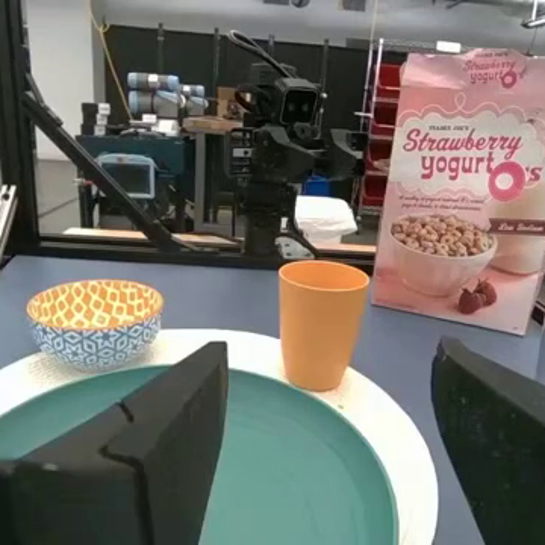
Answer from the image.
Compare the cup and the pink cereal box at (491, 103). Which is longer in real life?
the pink cereal box

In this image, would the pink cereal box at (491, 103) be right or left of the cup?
right

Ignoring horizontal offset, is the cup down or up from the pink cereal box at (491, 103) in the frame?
down

